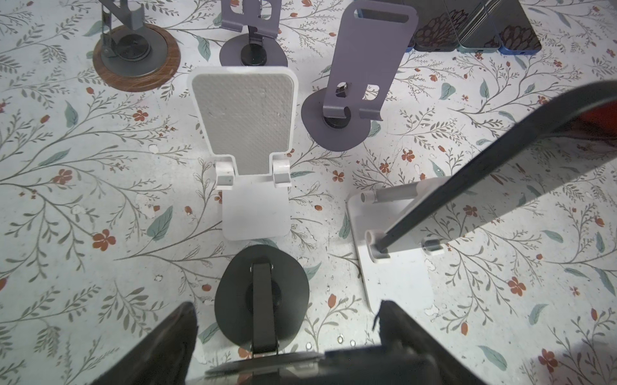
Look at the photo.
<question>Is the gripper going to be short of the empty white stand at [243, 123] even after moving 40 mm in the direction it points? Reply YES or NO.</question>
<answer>YES.</answer>
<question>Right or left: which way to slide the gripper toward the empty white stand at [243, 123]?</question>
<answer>left</answer>
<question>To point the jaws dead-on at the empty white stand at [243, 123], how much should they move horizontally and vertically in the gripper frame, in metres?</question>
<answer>0.030 left, 0.060 up</answer>
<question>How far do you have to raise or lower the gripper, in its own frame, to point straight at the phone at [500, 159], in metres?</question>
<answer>0.060 up</answer>
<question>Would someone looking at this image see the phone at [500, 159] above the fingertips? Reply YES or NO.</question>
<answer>YES.</answer>
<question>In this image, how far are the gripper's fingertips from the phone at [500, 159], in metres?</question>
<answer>0.104</answer>
